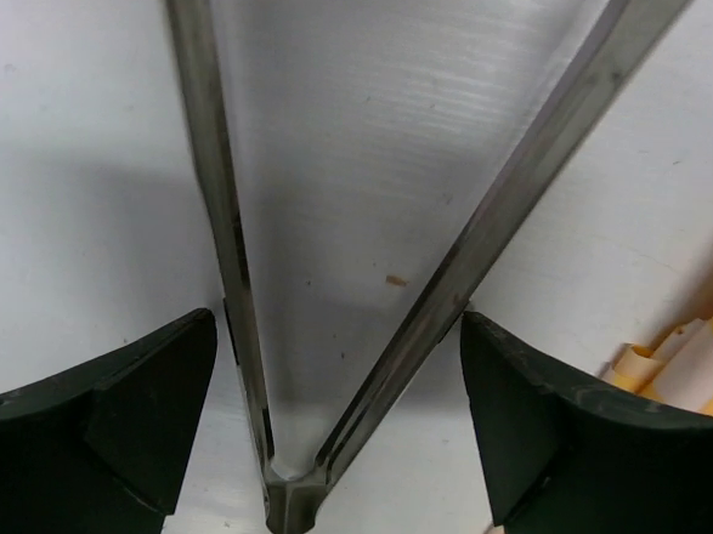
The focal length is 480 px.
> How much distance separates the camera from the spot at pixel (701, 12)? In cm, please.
9.9cm
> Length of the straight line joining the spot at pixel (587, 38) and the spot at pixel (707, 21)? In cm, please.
2.4cm
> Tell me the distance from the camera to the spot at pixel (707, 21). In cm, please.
10.0cm
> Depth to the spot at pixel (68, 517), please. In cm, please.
7.5cm
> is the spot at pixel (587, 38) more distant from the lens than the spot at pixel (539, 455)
yep
